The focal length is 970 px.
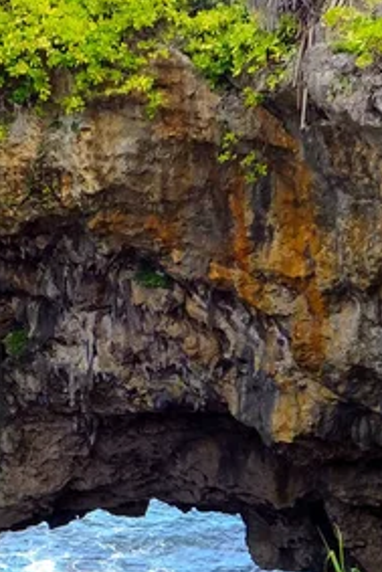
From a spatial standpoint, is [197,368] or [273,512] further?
[273,512]

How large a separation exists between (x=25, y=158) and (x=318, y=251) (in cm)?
281

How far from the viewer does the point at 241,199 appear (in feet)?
30.2

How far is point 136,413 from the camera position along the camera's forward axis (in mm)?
10391

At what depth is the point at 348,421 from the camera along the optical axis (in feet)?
31.7

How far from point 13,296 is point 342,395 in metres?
3.44

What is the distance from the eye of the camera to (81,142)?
9.01 m

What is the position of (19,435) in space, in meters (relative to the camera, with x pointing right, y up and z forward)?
(-1.87, -1.63, 10.40)

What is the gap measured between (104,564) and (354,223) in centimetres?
1383

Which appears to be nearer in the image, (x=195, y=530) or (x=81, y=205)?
(x=81, y=205)

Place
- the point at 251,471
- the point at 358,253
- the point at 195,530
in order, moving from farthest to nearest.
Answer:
1. the point at 195,530
2. the point at 251,471
3. the point at 358,253

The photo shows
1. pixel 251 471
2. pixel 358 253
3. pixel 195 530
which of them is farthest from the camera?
pixel 195 530

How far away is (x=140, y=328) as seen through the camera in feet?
32.5

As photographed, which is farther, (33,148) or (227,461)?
(227,461)

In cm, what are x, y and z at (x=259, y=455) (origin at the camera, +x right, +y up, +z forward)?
(77, -191, 1091)

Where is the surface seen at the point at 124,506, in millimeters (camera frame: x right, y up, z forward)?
(-826, -2741, 11936)

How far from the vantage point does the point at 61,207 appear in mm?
9213

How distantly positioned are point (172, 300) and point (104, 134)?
182cm

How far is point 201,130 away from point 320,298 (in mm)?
1888

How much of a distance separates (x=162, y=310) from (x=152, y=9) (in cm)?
288

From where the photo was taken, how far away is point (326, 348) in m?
9.20

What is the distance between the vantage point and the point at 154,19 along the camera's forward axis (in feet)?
29.0

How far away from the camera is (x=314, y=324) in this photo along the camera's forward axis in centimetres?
920
